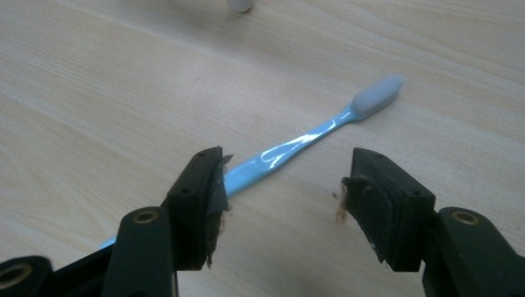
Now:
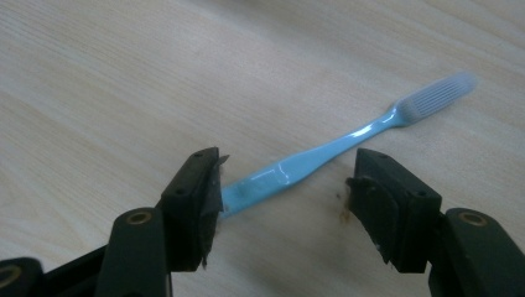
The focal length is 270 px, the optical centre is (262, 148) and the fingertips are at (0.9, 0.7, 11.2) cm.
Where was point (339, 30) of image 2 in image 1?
[304, 54]
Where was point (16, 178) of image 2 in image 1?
[54, 182]
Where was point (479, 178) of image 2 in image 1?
[423, 158]
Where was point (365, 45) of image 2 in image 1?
[324, 63]
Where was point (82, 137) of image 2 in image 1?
[107, 148]
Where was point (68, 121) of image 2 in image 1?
[97, 136]
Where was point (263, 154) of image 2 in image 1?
[247, 150]
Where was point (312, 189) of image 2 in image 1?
[289, 176]
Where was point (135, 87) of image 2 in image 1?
[149, 107]
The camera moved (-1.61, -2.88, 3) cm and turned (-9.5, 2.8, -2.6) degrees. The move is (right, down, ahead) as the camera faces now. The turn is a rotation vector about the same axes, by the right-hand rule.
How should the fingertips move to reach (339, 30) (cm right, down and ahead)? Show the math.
Match in image 1: (304, 54)
Lens distortion: small
With the camera's turn undone = (304, 54) rotated by (9.5, -2.8, 2.6) degrees = (299, 3)
Parallax in x = 299 − 339 = -40 px
Pixels from centre = 299 − 262 = 37 px
Depth = (focal length × move right − pixels from centre × move ahead) / parallax = (270 × (-1.61) − 37 × 3) / (-40) = (-434.7 − 111) / (-40) = -545.7 / (-40) = 13.6 cm
Right of the camera = (x − centre x) × depth / focal length = (339 − 262) × 13.6 / 270 = 3.9 cm
Down from the camera = (y − centre y) × depth / focal length = (30 − 148) × 13.6 / 270 = -5.9 cm
From the fingertips = (right, down, depth) − fingertips = (3.9, -5.9, 13.6) − (0.9, 0.7, 11.2) = (3.0, -6.6, 2.4) cm
Between the fingers? no
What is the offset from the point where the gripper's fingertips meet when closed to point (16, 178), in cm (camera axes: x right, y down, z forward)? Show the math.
Match in image 1: (54, 182)
Lens distortion: small
With the camera's turn undone = (54, 182) rotated by (9.5, -2.8, 2.6) degrees = (33, 127)
Parallax in y = 127 − 178 = -51 px
Pixels from centre = 127 − 148 = -21 px
Depth = (focal length × move down − pixels from centre × move ahead) / parallax = (270 × (-2.88) − (-21) × 3) / (-51) = (-777.6 − (-63)) / (-51) = -714.6 / (-51) = 14.0 cm
Right of the camera = (x − centre x) × depth / focal length = (16 − 262) × 14.0 / 270 = -12.8 cm
Down from the camera = (y − centre y) × depth / focal length = (178 − 148) × 14.0 / 270 = 1.6 cm
From the fingertips = (right, down, depth) − fingertips = (-12.8, 1.6, 14.0) − (0.9, 0.7, 11.2) = (-13.7, 0.9, 2.8) cm
Between the fingers? no
